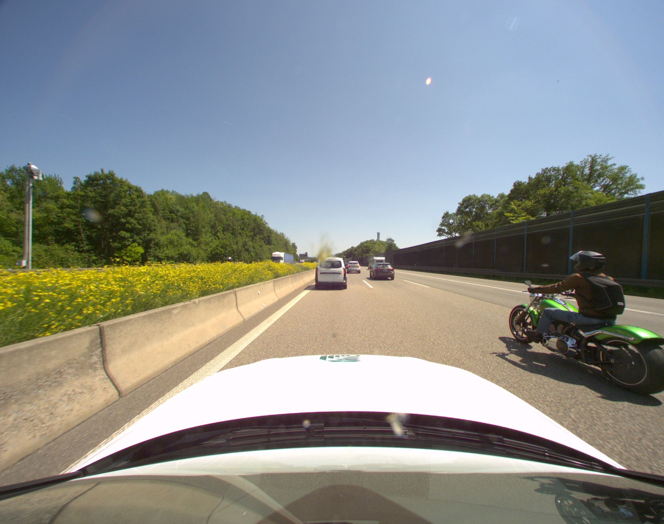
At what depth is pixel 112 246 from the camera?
30.3 m

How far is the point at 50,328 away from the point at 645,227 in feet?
69.5

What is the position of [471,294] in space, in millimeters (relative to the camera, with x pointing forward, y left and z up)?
(11271, -6107, -1528)

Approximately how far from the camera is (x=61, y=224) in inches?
1112

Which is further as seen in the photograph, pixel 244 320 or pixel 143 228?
pixel 143 228

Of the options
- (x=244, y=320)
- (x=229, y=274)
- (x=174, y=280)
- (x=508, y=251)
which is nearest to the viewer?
(x=174, y=280)

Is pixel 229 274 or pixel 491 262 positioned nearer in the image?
pixel 229 274

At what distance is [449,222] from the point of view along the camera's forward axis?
74.0m

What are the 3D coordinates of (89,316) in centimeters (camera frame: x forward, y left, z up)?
(297, 295, -66)

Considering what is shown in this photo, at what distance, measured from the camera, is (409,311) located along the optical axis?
7567 mm

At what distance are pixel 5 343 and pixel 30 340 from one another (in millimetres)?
340

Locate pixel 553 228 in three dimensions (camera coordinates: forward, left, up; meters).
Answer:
(17.95, -15.70, 2.32)

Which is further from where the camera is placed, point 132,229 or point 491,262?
point 132,229

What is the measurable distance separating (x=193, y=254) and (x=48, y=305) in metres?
40.9

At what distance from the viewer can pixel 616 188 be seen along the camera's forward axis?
42519 mm

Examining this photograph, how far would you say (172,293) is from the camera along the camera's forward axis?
14.4 feet

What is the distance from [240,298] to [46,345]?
4353 mm

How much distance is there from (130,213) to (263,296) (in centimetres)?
3148

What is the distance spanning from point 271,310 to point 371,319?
318cm

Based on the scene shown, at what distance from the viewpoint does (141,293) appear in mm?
3592

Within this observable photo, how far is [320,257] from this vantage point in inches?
525

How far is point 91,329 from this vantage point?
8.84 ft

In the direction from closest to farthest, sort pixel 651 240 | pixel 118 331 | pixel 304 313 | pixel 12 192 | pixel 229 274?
1. pixel 118 331
2. pixel 229 274
3. pixel 304 313
4. pixel 651 240
5. pixel 12 192
